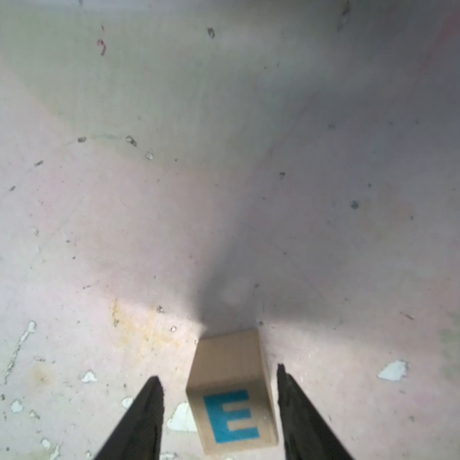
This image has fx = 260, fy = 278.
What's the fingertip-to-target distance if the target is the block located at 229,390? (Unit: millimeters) About 4 millimeters.
